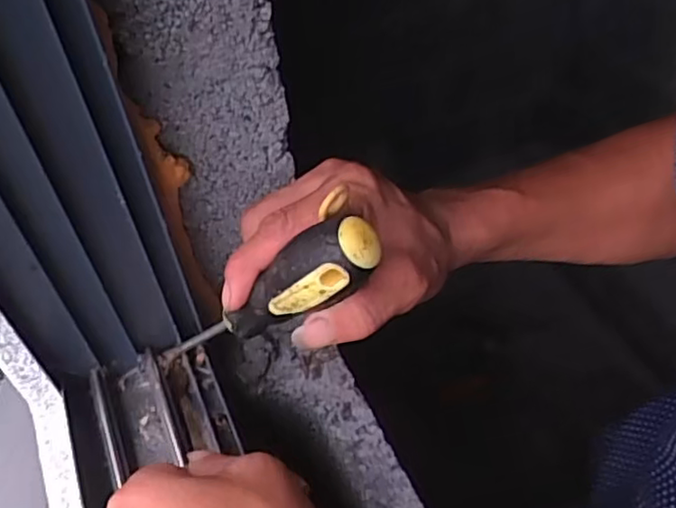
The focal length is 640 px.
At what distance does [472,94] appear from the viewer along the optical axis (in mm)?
1597

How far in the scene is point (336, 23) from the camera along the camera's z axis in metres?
1.440

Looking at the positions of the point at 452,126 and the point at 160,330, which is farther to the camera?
the point at 452,126

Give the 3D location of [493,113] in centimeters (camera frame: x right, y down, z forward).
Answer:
(39.6, -35.8, 162.3)

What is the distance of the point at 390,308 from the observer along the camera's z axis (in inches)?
11.92

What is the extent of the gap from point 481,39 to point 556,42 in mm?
176

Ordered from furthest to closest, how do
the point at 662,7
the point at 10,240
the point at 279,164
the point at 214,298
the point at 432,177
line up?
the point at 432,177 → the point at 662,7 → the point at 214,298 → the point at 279,164 → the point at 10,240

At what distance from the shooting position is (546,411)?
1495mm

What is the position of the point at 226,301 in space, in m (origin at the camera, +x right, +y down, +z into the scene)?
(-0.054, 0.023, 0.309)

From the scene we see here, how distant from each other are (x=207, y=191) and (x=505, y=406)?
1291mm

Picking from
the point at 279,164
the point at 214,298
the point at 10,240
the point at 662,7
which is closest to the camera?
the point at 10,240

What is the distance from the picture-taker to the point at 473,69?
155.8 cm

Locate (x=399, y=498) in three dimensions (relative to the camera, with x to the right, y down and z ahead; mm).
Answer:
(36, 142, 371)

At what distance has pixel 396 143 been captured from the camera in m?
1.654

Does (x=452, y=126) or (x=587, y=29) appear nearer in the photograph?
(x=587, y=29)

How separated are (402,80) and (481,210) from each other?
126.7 cm

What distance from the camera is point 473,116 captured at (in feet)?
5.326

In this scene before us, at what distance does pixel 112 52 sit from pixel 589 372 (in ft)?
4.816

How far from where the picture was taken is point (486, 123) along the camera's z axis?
64.33 inches

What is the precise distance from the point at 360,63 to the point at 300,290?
1.333 m

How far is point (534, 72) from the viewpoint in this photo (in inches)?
61.25

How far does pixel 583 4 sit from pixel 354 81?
549 mm
